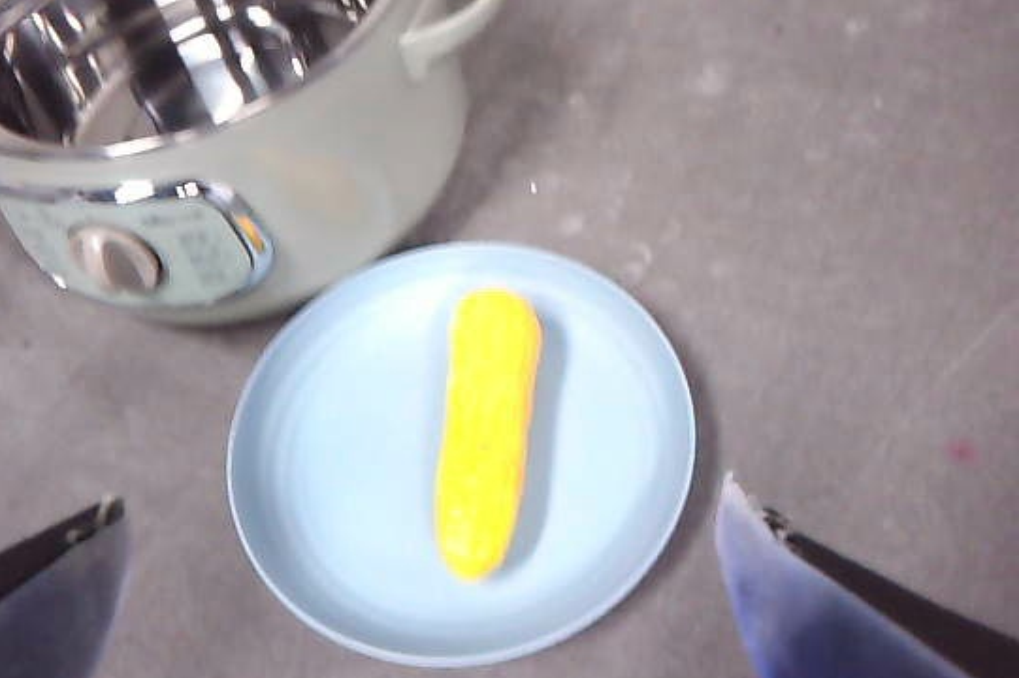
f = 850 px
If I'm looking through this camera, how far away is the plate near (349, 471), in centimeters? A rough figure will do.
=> 38
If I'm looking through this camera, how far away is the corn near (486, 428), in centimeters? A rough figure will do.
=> 35
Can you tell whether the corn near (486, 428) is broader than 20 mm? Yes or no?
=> Yes.
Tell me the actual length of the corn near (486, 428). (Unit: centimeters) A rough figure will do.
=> 13
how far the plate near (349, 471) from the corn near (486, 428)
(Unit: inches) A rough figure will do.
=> 3
